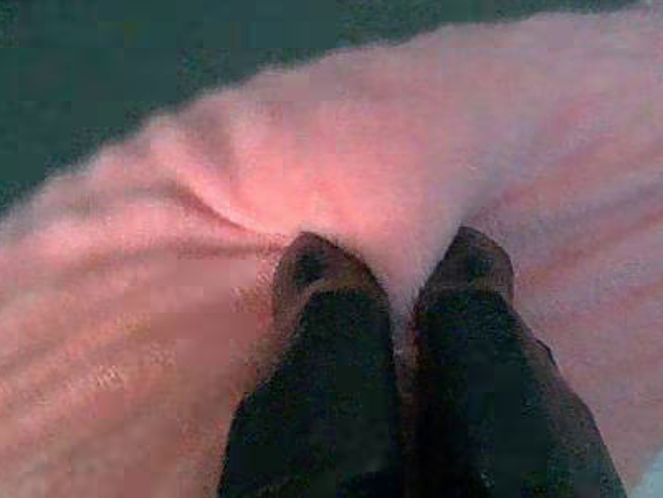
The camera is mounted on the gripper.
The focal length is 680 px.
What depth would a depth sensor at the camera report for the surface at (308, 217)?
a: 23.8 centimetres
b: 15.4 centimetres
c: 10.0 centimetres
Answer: c
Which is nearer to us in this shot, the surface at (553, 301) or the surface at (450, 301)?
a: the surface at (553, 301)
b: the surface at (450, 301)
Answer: b
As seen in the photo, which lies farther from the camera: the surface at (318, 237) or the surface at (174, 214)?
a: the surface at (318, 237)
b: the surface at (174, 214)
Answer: b
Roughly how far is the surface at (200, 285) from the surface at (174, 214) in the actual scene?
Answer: 1.6 centimetres.
